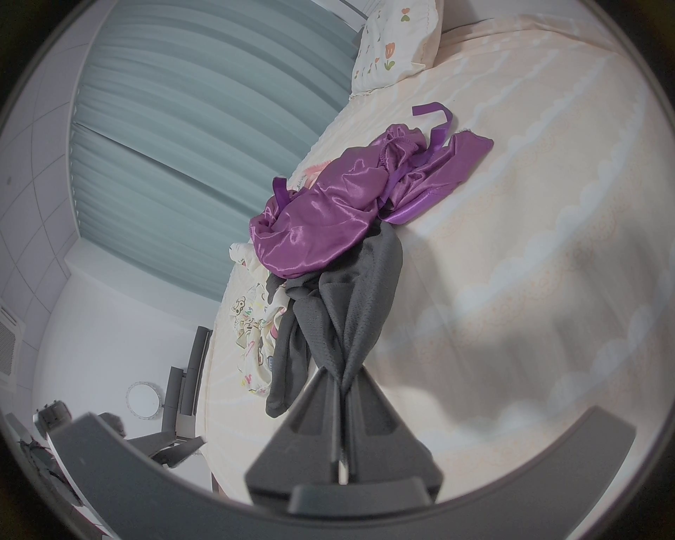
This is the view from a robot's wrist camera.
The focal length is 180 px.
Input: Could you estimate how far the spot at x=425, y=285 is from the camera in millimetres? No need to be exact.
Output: 131mm
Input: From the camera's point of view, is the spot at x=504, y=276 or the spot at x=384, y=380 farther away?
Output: The spot at x=384, y=380
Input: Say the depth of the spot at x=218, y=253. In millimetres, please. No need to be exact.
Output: 1836mm
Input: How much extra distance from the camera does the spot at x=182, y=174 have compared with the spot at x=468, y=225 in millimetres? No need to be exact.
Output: 1001mm
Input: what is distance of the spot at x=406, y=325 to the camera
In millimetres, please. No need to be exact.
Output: 130mm
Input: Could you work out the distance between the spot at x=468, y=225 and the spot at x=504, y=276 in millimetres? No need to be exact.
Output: 49mm
